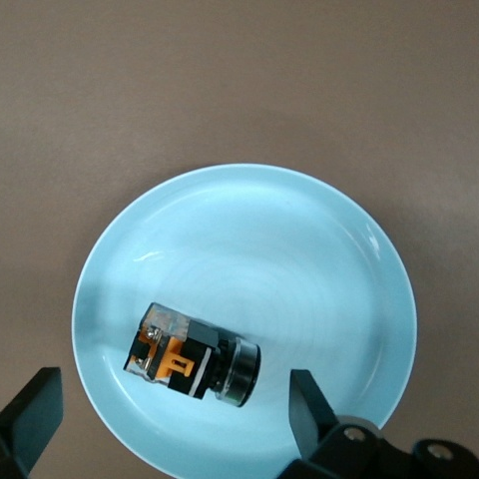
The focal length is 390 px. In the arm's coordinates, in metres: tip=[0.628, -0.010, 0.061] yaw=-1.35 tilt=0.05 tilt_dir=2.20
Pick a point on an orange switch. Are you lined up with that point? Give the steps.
Orange switch: pixel (192, 355)
Going straight down, the gripper lands at: (182, 359)
Gap right in the picture ~ 0.006 m
Gap up in the picture ~ 0.002 m
Picture right, in the arm's axes = (cos(yaw), sin(yaw)) = (cos(-1.35), sin(-1.35)) = (0.219, -0.976)
Picture up, in the arm's axes = (-sin(yaw), cos(yaw)) = (0.976, 0.219)
Move = gap right * picture right + gap up * picture up = 0.006 * (0.219, -0.976) + 0.002 * (0.976, 0.219) = (0.003, -0.005) m
Goal = tip + move = (0.628, -0.010) + (0.003, -0.005) = (0.631, -0.015) m
Distance to move = sqrt(0.003**2 + (-0.005)**2) = 0.006 m
Lined up (within 0.02 m)? 0.006 < 0.02, so yes
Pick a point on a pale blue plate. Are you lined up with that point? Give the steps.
Pale blue plate: pixel (276, 249)
Going straight down, the gripper lands at: (182, 359)
Gap right in the picture ~ 0.052 m
Gap up in the picture ~ 0.052 m
Picture right, in the arm's axes = (cos(yaw), sin(yaw)) = (cos(-1.35), sin(-1.35)) = (0.219, -0.976)
Picture up, in the arm's axes = (-sin(yaw), cos(yaw)) = (0.976, 0.219)
Move = gap right * picture right + gap up * picture up = 0.052 * (0.219, -0.976) + 0.052 * (0.976, 0.219) = (0.062, -0.039) m
Goal = tip + move = (0.628, -0.010) + (0.062, -0.039) = (0.690, -0.049) m
Distance to move = sqrt(0.062**2 + (-0.039)**2) = 0.073 m
Lined up (within 0.02 m)? 0.073 >= 0.02, so no
